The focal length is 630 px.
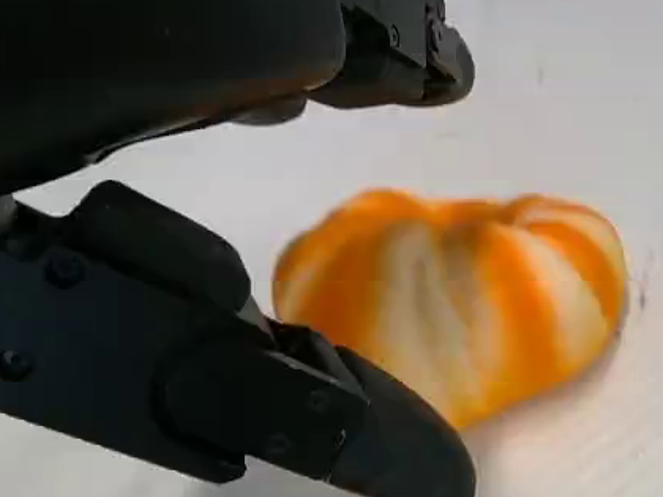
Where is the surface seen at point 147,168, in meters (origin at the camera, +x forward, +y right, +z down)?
(0.393, -0.115, -0.051)

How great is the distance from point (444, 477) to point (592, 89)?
0.839 ft

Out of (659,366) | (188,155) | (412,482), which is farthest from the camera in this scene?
(188,155)

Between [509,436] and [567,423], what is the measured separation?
1.7 cm

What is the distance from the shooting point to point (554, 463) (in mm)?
167

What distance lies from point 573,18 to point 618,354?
0.836 feet

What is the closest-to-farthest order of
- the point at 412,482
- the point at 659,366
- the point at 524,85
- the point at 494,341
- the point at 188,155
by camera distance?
the point at 412,482 < the point at 494,341 < the point at 659,366 < the point at 524,85 < the point at 188,155

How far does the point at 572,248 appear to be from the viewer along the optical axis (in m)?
0.168

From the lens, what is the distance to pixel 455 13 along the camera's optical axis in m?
0.422

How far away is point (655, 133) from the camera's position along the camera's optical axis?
0.262 meters

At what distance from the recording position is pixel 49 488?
0.222 meters

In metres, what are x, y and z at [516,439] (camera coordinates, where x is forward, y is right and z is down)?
(0.176, 0.053, 0.055)

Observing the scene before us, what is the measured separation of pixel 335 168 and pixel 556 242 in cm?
16.9

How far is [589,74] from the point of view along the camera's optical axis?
313 mm

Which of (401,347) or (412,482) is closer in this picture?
(412,482)

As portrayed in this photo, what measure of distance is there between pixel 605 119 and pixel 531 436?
17.0 cm

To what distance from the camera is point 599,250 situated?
17.1 centimetres

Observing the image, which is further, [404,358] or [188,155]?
[188,155]

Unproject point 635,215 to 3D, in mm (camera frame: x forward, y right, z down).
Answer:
(229, 114, -13)

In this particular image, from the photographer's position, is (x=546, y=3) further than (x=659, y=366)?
Yes

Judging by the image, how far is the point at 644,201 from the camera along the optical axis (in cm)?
23.3

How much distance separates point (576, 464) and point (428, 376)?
4.9 centimetres

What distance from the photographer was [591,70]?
317 mm
